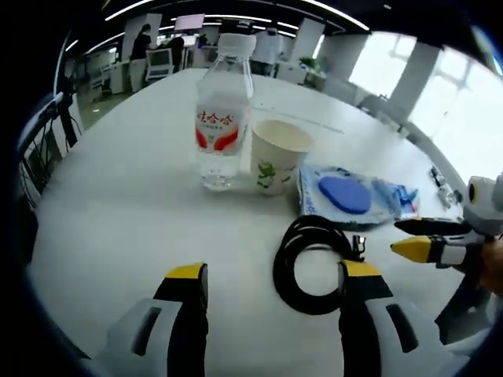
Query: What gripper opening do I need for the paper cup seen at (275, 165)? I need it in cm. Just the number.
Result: 5.8
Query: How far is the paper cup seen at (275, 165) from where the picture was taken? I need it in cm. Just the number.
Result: 18.0
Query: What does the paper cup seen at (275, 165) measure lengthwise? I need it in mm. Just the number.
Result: 94
